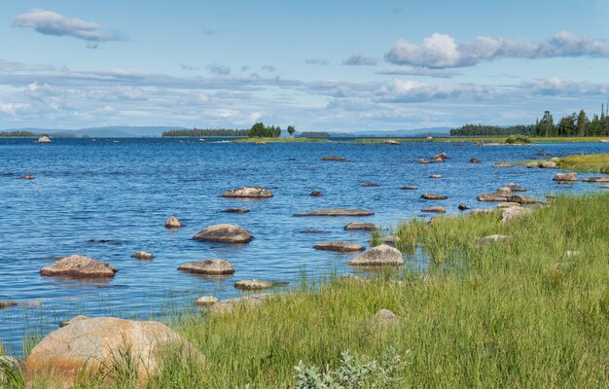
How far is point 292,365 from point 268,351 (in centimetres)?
56

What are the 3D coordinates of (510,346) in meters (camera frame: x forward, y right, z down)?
(9.20, 2.56, 1.90)

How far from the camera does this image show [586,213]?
2611 centimetres

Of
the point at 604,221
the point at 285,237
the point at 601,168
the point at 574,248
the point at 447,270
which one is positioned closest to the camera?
the point at 447,270

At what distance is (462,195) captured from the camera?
52500 mm

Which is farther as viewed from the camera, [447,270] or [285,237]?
[285,237]

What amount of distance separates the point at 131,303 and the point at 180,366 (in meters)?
10.4

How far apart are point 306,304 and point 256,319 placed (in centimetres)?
143

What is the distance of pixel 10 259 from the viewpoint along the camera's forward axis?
26875mm

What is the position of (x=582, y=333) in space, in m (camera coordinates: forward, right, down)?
(10.19, 3.83, 1.91)

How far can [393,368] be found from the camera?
7.98 m

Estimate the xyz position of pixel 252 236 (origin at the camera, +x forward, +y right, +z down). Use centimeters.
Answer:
(3170, -224, 182)

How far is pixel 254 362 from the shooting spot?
8836mm

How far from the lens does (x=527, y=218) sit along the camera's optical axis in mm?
27188

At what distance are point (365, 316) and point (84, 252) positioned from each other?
63.6 ft

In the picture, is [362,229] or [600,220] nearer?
[600,220]

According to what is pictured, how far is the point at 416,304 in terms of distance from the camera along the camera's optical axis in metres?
12.4

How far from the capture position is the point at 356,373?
7434 mm

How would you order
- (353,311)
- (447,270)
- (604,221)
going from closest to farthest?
(353,311)
(447,270)
(604,221)

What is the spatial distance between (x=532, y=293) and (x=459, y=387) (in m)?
5.55

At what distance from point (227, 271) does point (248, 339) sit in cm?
1303

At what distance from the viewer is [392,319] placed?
36.6 feet
